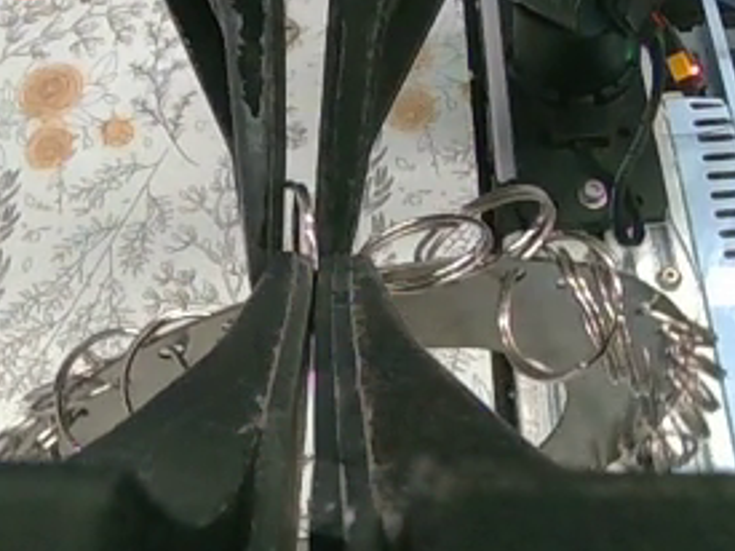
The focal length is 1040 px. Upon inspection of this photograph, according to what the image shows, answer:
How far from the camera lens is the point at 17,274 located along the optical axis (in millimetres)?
538

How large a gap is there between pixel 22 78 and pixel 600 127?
33.3 centimetres

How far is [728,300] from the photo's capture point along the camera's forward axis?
1.601 ft

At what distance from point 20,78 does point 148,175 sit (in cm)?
11.5

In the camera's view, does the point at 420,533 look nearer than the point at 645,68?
Yes

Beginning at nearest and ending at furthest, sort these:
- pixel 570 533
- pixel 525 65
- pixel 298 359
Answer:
pixel 570 533, pixel 298 359, pixel 525 65

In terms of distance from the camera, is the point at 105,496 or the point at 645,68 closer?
the point at 105,496

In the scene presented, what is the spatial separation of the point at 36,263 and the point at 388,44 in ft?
1.32

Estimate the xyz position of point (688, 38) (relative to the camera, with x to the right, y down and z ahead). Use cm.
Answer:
(17.6, -13.0, 56.4)

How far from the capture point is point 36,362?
1.687 ft

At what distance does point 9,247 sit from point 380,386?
491 mm

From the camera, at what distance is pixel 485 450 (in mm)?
81

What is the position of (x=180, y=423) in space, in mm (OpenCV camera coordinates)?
(-15, 12, 86)

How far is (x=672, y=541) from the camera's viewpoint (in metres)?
0.03

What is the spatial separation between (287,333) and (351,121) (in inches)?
2.05

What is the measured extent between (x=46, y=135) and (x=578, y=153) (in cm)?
29.4

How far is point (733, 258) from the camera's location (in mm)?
497

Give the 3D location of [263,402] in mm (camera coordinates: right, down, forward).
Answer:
(-9, 11, 91)

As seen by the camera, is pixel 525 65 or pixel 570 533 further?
pixel 525 65

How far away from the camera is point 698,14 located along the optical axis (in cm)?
56.5

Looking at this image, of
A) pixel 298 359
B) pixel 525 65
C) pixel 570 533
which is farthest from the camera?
pixel 525 65

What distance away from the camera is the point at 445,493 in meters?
0.03

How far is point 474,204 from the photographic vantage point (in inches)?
19.90
